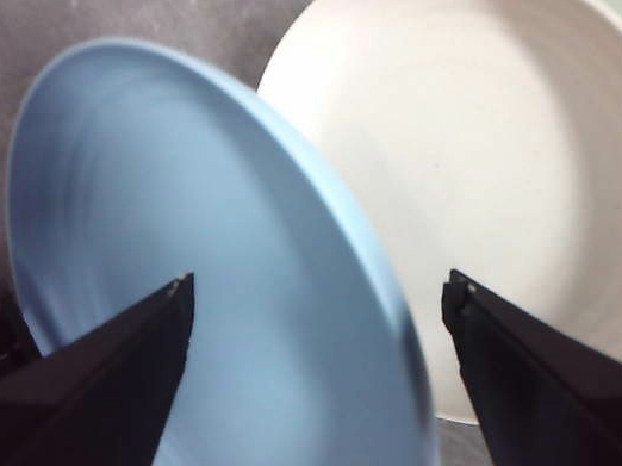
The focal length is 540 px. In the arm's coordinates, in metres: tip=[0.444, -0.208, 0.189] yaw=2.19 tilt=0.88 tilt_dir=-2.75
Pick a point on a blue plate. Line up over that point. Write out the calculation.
Blue plate: at (229, 287)
Going straight down, the gripper lands at: (288, 326)
Offset right in the image: about -0.017 m
Offset up in the image: about 0.016 m
Image right, in the arm's axes = (cos(yaw), sin(yaw)) = (cos(2.19), sin(2.19)) = (-0.580, 0.814)
Image up, in the arm's axes = (-sin(yaw), cos(yaw)) = (-0.814, -0.580)
Move = offset right * image right + offset up * image up = -0.017 * (-0.580, 0.814) + 0.016 * (-0.814, -0.580) = (-0.003, -0.023) m
Goal = tip + move = (0.444, -0.208) + (-0.003, -0.023) = (0.441, -0.231) m
Length of the move = sqrt((-0.003)^2 + (-0.023)^2) = 0.023 m
Already lined up (within 0.02 m)? 0.023 >= 0.02, so no
